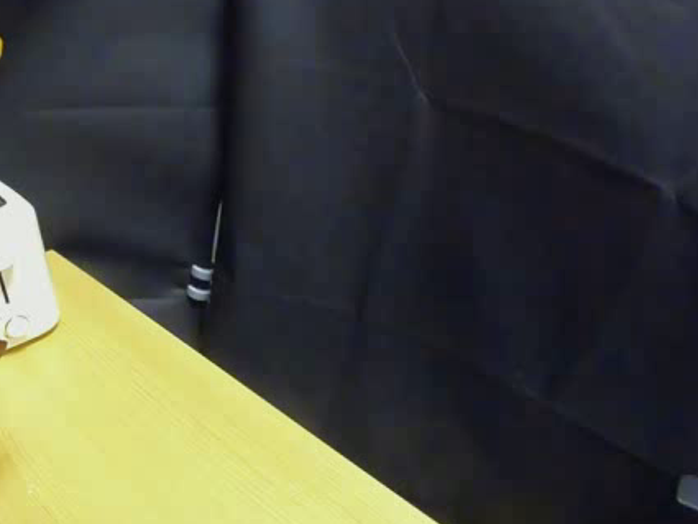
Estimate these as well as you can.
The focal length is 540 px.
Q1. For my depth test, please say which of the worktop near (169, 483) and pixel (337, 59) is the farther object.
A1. Pixel (337, 59)

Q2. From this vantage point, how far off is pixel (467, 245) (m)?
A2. 0.646 m

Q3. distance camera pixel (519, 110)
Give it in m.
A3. 0.571 m

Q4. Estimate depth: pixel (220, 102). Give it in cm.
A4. 72.3 cm

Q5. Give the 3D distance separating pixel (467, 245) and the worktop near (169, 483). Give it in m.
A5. 0.456 m

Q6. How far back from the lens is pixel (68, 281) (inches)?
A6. 24.0 in

